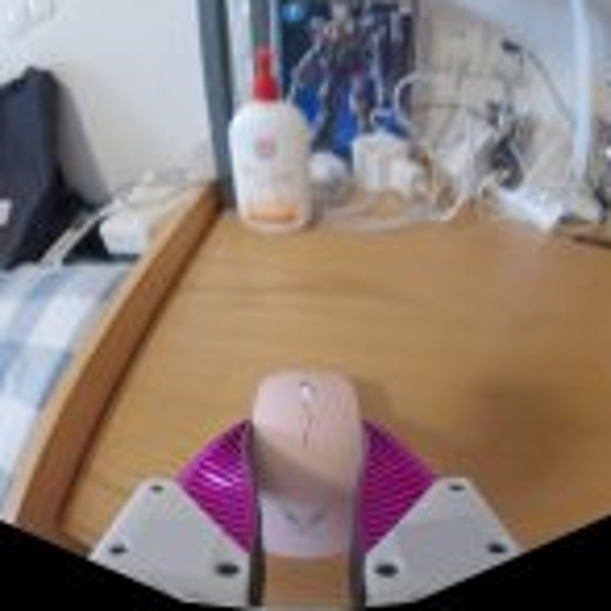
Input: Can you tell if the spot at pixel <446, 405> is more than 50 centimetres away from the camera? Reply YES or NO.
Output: NO
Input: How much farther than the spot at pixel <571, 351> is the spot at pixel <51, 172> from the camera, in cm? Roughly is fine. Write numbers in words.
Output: Thirty centimetres
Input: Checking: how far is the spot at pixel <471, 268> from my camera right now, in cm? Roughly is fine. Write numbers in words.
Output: Thirty-seven centimetres
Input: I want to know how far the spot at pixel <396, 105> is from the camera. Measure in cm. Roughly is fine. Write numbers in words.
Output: Forty-five centimetres
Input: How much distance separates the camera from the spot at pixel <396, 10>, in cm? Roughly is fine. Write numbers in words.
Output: Thirty-five centimetres
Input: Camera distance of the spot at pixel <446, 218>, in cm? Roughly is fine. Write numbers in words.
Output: Forty-three centimetres
